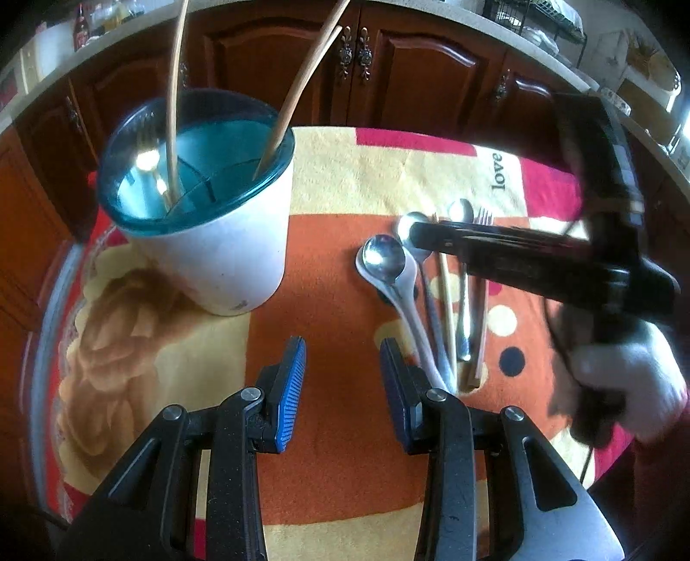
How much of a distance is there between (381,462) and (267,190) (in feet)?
0.591

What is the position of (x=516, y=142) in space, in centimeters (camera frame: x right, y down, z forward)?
(58.5, -46.7, 64.9)

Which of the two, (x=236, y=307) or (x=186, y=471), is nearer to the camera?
(x=186, y=471)

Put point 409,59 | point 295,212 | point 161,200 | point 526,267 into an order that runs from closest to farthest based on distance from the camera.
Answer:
point 526,267, point 161,200, point 295,212, point 409,59

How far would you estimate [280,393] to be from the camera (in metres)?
0.081

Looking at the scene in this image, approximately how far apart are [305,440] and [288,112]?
7.93 inches

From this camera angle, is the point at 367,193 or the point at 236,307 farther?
the point at 367,193

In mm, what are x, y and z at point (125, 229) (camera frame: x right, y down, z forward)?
(-104, -26, 95)

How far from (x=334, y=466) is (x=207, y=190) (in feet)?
0.642

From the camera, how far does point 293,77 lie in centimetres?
48.7

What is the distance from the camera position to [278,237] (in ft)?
0.533

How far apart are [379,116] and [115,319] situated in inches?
27.90

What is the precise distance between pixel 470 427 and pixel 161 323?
0.227 metres

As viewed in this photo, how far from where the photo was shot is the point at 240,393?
0.079 metres

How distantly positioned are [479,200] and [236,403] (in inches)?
13.11

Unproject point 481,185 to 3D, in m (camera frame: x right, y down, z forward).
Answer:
(0.180, -0.125, 0.291)

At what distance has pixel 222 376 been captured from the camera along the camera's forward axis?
0.565 ft

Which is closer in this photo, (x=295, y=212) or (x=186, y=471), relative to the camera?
(x=186, y=471)

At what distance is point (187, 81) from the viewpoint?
0.428m

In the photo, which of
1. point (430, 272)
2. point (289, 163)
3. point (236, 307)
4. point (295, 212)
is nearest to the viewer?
point (289, 163)

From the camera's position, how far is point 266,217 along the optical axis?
0.431 ft

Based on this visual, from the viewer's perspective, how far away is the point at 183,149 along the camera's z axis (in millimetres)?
152

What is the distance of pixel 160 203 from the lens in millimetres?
147
